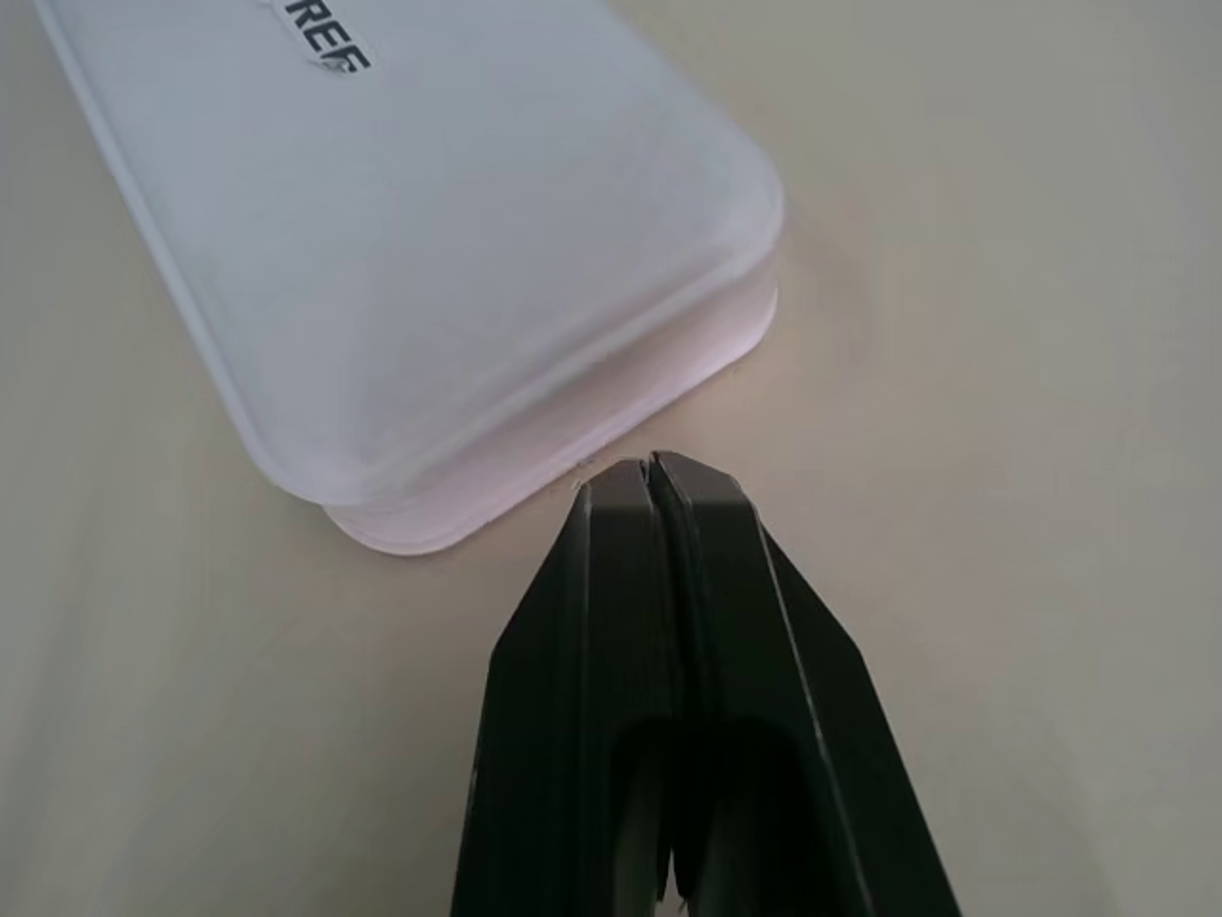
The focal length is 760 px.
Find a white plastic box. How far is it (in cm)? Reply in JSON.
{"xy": [531, 300], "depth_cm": 10.4}
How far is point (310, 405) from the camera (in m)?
0.10
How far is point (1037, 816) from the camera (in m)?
0.09
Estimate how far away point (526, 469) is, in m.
0.11
